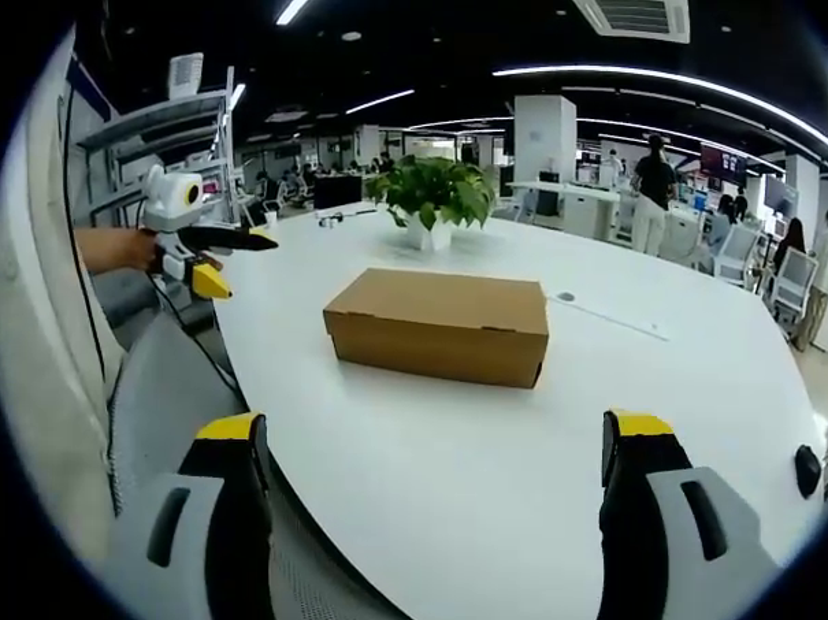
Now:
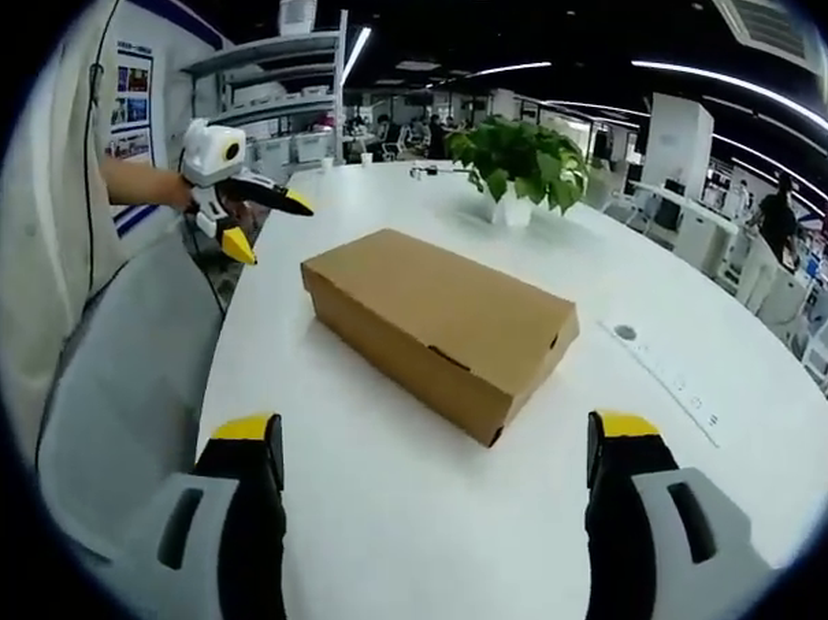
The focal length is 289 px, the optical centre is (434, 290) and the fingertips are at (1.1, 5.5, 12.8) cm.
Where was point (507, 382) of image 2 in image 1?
[539, 329]
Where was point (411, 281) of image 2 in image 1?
[428, 297]
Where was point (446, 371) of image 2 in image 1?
[490, 343]
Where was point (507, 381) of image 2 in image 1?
[539, 329]
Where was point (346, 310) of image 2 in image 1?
[385, 334]
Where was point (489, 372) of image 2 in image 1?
[525, 329]
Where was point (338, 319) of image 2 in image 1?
[372, 347]
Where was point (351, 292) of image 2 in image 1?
[392, 316]
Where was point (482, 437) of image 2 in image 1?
[525, 382]
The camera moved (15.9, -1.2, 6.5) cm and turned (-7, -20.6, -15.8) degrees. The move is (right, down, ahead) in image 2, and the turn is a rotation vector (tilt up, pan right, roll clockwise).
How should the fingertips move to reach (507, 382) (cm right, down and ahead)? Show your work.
In image 1: (539, 329)
Lens distortion: small
Without the rotation = (539, 329) rotated by (7, 20.6, 15.8) degrees = (662, 347)
Disparity in x = 662 − 507 = 155 px
Pixels from centre = 662 − 434 = 228 px
Depth = (focal length × move right − pixels from centre × move ahead) / disparity = (289 × 15.9 − 228 × 6.5) / 155 = (4595.1 − 1482) / 155 = 3113.1 / 155 = 20.1 cm
Right of the camera ≈ 5.4 cm
Down from the camera ≈ 6.8 cm
Offset = (right, down, depth) − fingertips = (5.4, 6.8, 20.1) − (1.1, 5.5, 12.8) = (4.3, 1.3, 7.3) cm
Would closing now pinch that exact spot? no
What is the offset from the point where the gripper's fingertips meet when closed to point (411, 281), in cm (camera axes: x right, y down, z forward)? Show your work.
In image 1: (428, 297)
Lens distortion: small
Without the rotation = (428, 297) rotated by (7, 20.6, 15.8) degrees = (538, 274)
Disparity in x = 538 − 411 = 127 px
Pixels from centre = 538 − 434 = 104 px
Depth = (focal length × move right − pixels from centre × move ahead) / disparity = (289 × 15.9 − 104 × 6.5) / 127 = (4595.1 − 676) / 127 = 3919.1 / 127 = 30.9 cm
Right of the camera = (x − centre x) × depth / focal length = (411 − 434) × 30.9 / 289 = -2.5 cm
Down from the camera = (y − centre y) × depth / focal length = (281 − 290) × 30.9 / 289 = -1.0 cm
Offset = (right, down, depth) − fingertips = (-2.5, -1.0, 30.9) − (1.1, 5.5, 12.8) = (-3.6, -6.5, 18.1) cm
Would closing now pinch that exact spot? no
